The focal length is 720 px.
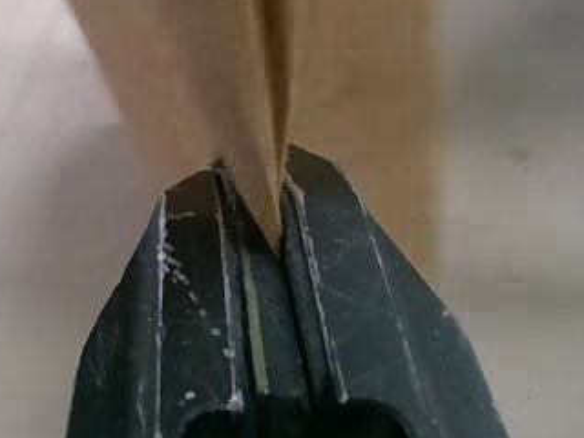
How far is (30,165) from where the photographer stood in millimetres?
267

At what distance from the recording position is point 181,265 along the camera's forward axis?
6.6 centimetres

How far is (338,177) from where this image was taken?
76mm

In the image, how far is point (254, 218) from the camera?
74 millimetres

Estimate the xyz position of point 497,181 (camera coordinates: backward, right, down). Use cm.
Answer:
(-23.6, 6.2, -1.2)

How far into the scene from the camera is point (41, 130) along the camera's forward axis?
0.916 feet

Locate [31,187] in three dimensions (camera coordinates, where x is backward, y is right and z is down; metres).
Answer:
(-0.258, -0.096, -0.012)

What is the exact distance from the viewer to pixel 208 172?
0.075 metres

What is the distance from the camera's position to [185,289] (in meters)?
0.064

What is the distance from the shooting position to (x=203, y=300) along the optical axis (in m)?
0.063

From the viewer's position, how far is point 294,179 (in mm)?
75
